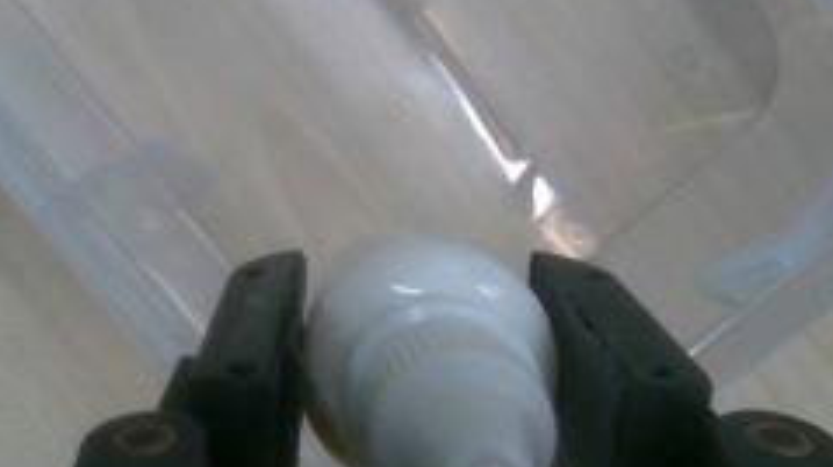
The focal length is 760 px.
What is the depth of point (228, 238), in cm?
23.3
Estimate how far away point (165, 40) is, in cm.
22.7
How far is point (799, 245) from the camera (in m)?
0.14
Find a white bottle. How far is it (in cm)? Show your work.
Location: (430, 350)
Opposite edges: (315, 381), (548, 381)
Apparent span = 548 - 315 = 233 px
Physical span ≈ 2.6 cm
Depth = focal length * physical span / apparent span = 760 * 2.6 / 233 = 8.5 cm
